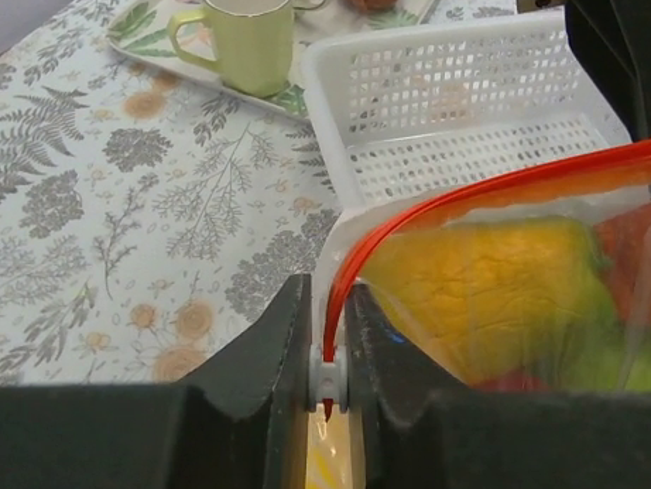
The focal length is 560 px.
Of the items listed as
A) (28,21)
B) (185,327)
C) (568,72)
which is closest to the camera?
(185,327)

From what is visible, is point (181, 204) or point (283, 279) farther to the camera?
point (181, 204)

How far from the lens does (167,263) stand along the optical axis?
1.500ft

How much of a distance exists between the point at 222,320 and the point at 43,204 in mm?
199

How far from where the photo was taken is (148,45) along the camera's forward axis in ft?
1.981

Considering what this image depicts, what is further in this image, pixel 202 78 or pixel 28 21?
pixel 28 21

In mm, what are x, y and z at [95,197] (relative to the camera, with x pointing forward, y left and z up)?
(491, 204, 42)

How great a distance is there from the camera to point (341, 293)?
0.135m

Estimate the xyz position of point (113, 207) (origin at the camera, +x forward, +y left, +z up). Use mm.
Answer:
(486, 185, 33)

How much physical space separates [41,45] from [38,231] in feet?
0.835

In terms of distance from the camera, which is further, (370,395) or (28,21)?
(28,21)

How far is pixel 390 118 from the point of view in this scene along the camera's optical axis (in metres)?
0.532

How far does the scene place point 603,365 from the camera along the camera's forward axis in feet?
0.607

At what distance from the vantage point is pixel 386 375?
0.083 m

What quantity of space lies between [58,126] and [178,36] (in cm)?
16.6

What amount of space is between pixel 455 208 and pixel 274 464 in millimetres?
116

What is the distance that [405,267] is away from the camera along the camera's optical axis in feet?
0.546

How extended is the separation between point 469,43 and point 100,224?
1.192 feet

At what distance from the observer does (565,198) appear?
0.553 ft

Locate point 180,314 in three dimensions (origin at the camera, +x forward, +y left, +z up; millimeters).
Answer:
(433, 113, -54)

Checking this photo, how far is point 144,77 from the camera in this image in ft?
1.903

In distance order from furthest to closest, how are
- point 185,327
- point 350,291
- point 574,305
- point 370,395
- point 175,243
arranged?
1. point 175,243
2. point 185,327
3. point 574,305
4. point 350,291
5. point 370,395

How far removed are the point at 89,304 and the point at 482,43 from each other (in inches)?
15.96
